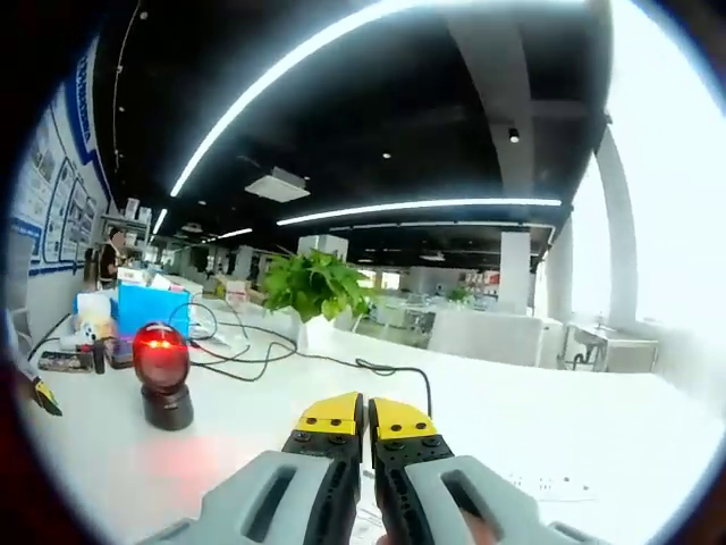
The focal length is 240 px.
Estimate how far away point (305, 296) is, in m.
0.667
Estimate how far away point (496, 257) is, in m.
4.958
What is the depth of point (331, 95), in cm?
189.6
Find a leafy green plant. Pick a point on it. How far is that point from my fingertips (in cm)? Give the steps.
Where the fingertips would meet: pixel (397, 378), depth ≈ 12.8 cm
Leafy green plant: pixel (315, 284), depth ≈ 66.7 cm
Forward = object depth - fingertip depth = 66.7 - 12.8 = 53.9 cm
Right of the fingertips ≈ -18.6 cm
Down from the fingertips ≈ -4.3 cm
Total distance = sqrt(forward^2 + right^2 + down^2) = sqrt(53.9^2 + (-18.6)^2 + (-4.3)^2) = 57.2 cm
